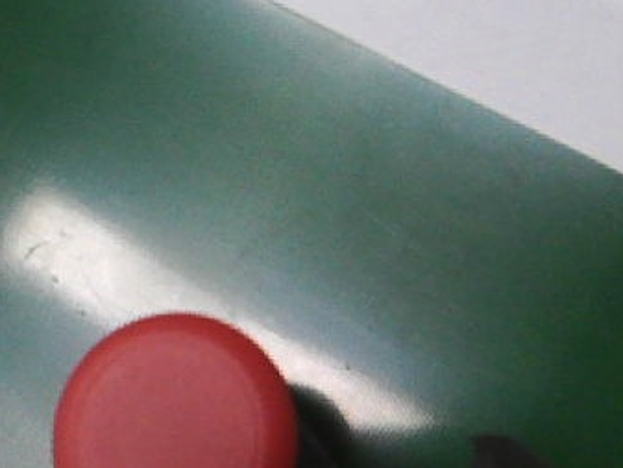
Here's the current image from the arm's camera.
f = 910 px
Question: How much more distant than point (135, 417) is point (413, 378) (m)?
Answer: roughly 0.077 meters

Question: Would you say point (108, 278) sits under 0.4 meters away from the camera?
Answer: yep

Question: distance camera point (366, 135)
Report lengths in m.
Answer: roughly 0.219 meters

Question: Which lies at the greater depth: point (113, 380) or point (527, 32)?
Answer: point (527, 32)

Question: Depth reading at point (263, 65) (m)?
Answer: roughly 0.226 meters

